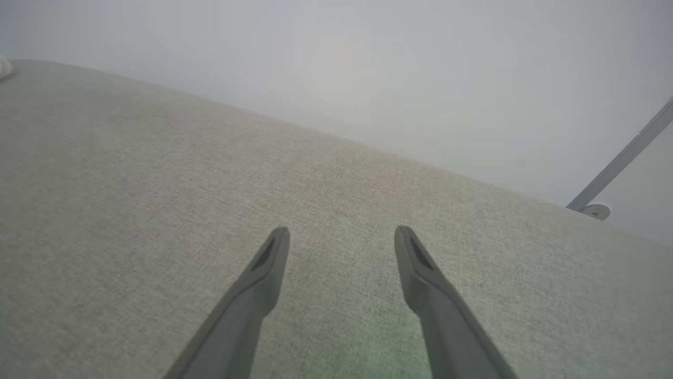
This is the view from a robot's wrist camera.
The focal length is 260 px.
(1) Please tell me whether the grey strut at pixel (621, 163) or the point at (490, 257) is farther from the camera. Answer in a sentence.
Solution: Between the grey strut at pixel (621, 163) and the point at (490, 257), the more distant from the lens is the grey strut at pixel (621, 163).
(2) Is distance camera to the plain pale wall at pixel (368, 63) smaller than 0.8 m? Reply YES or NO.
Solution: YES
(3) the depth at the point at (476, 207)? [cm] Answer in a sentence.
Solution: Along the camera's viewing axis, the point at (476, 207) is 25.0 cm out.
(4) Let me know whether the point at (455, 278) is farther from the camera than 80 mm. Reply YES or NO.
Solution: YES
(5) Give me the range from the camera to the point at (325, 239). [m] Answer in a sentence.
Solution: The point at (325, 239) has a depth from the camera of 0.194 m.
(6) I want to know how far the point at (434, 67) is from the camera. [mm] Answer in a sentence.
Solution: The camera sees the point at (434, 67) at a depth of 352 mm.
